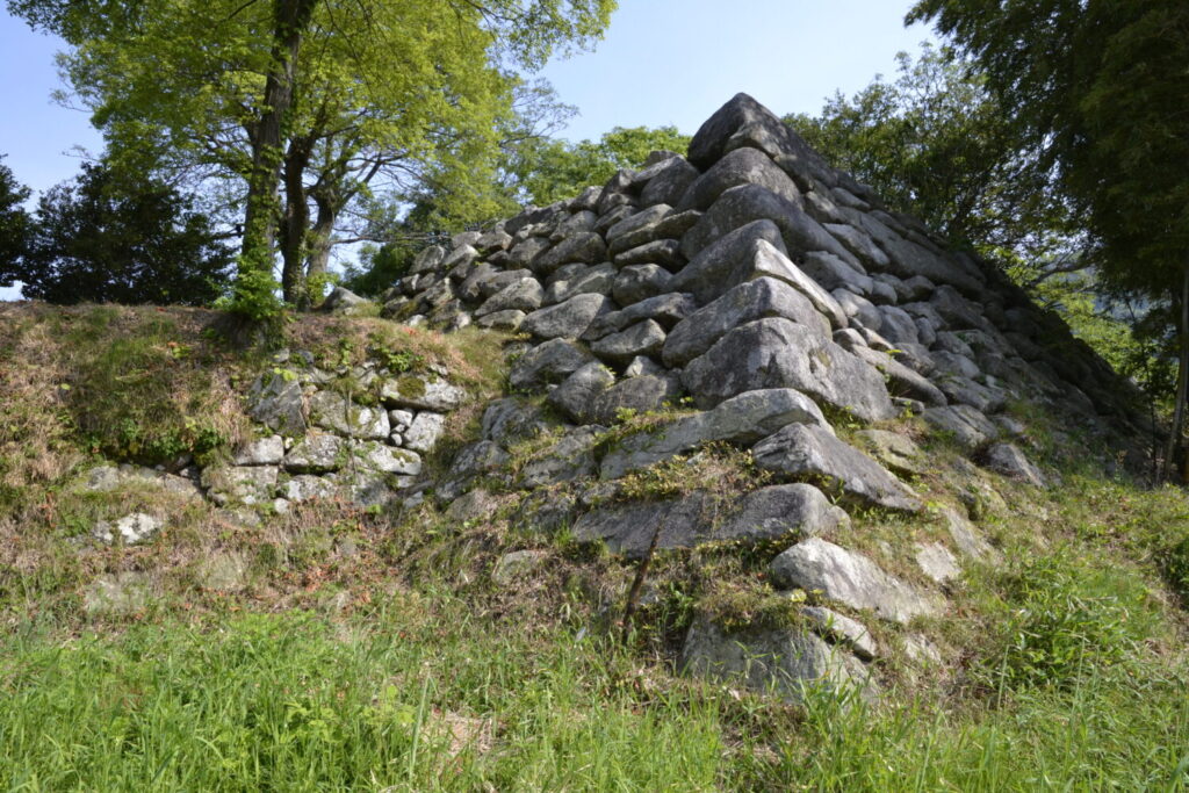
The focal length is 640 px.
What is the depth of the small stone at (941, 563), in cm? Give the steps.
Edge pixels: (916, 563), (959, 563)
Actual size ≈ 28.8 cm
Apparent size = 959 - 916 = 43 px
Depth = focal length × actual size / apparent size = 640 × 28.8 / 43 = 428.7 cm
